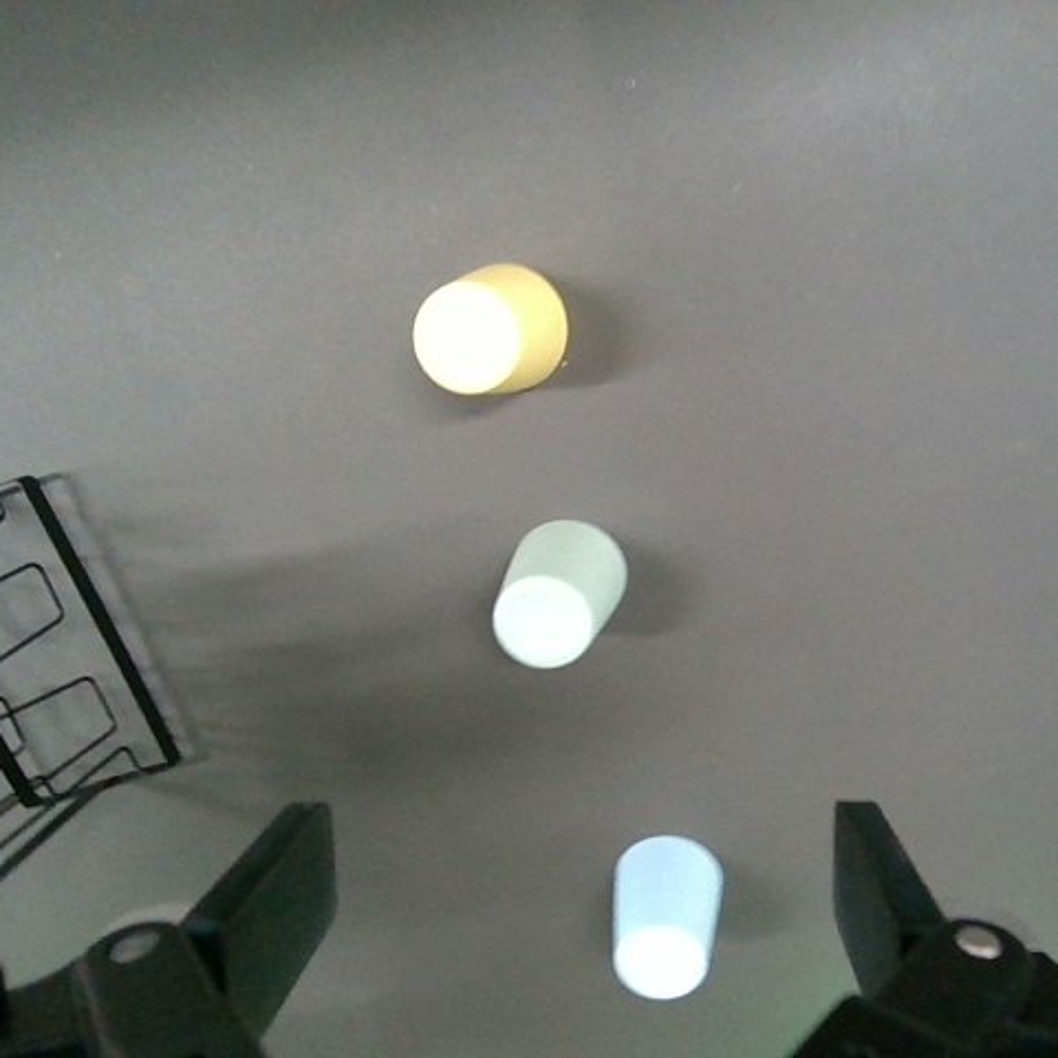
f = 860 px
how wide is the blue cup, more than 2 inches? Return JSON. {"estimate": true}
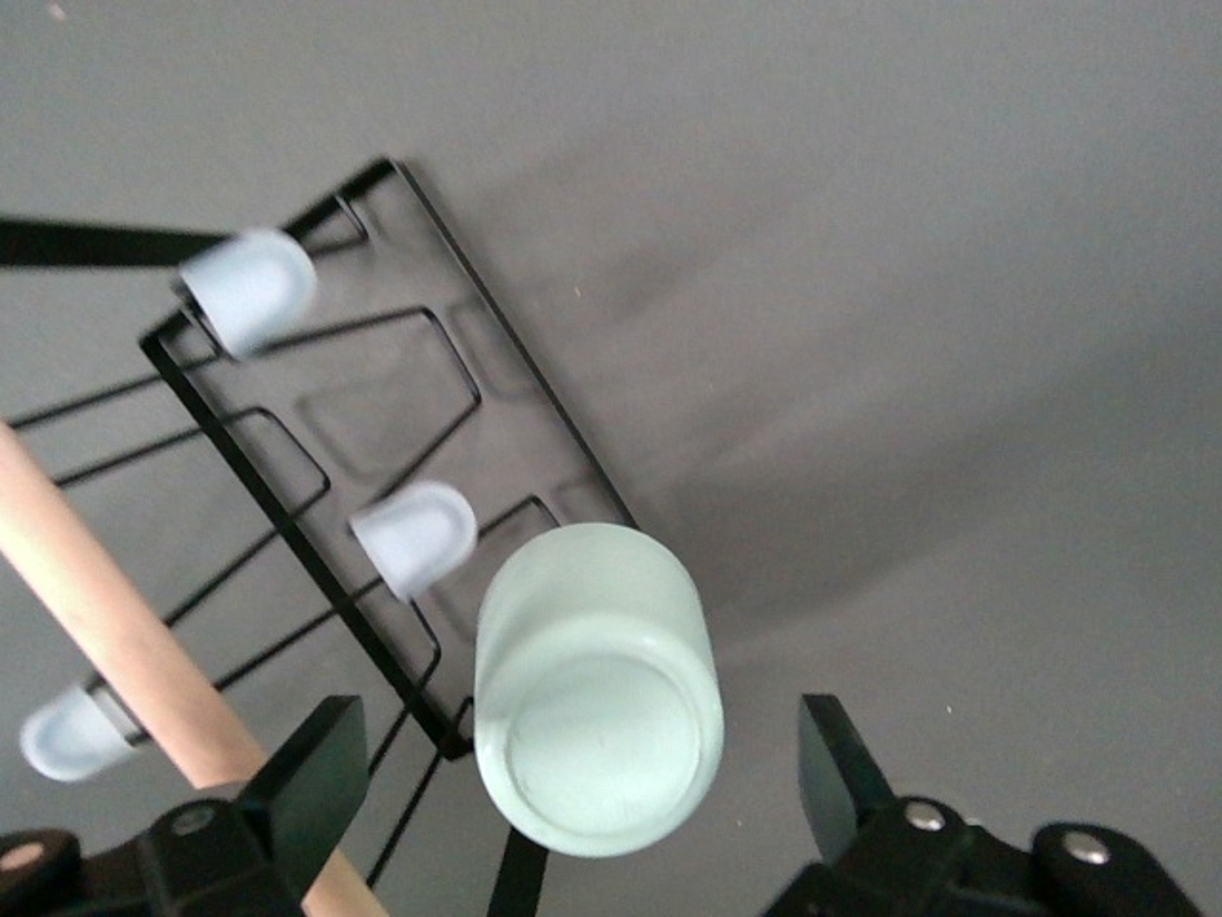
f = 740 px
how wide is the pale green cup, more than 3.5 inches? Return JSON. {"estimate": false}
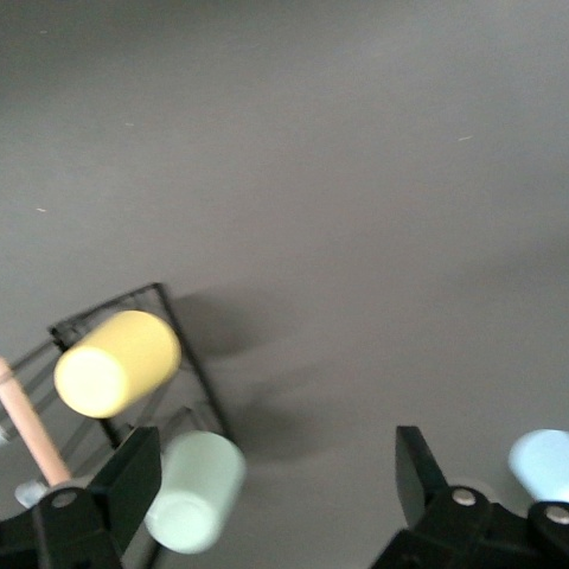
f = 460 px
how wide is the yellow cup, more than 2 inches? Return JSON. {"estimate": true}
